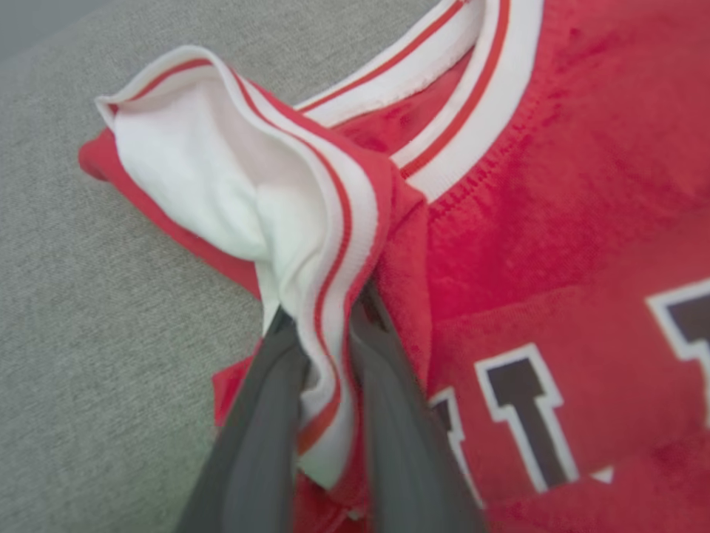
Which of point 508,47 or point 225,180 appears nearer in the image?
point 225,180

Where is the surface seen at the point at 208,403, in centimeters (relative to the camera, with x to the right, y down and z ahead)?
(-4.2, 3.9, 9.9)

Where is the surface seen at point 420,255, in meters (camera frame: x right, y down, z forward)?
(0.017, -0.003, 0.099)

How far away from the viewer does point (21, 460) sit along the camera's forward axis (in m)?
0.095

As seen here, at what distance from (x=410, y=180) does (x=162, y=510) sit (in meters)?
0.115

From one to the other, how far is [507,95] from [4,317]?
0.592 ft

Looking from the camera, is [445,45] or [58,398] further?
[445,45]

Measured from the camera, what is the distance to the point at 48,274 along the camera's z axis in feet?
0.369

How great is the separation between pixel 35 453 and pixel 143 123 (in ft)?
0.338

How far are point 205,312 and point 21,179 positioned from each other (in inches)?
4.00

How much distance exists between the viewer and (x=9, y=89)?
0.484 feet

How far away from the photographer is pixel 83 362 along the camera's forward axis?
0.103m

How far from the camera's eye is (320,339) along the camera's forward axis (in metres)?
0.080

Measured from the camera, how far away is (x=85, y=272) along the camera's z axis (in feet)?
0.368

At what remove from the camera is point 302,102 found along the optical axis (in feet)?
0.419

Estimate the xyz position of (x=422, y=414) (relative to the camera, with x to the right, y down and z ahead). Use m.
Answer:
(0.012, 0.026, 0.065)

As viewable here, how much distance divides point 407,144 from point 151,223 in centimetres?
8.9

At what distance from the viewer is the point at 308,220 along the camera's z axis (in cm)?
8.6

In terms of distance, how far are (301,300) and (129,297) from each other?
0.067m

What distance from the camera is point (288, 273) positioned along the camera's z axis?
0.084 meters
